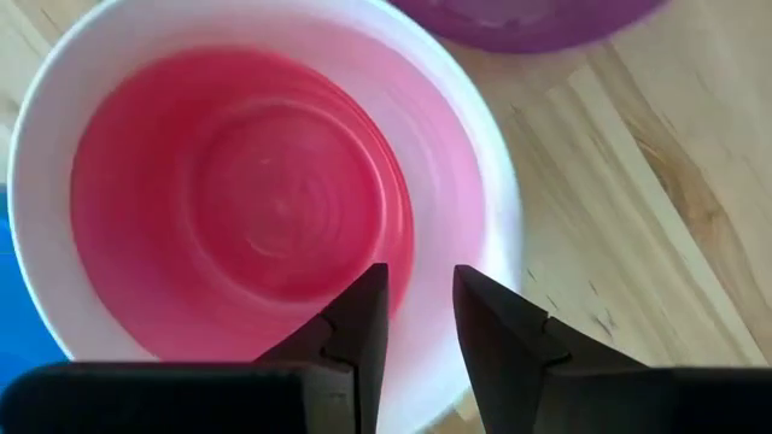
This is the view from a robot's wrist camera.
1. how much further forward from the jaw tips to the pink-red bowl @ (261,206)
7.3 cm
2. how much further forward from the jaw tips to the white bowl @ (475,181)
3.7 cm
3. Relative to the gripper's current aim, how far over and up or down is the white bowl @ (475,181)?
Right: 2.0 cm and up: 2.2 cm
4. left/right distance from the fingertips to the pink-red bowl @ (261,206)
Left: 6.9 cm
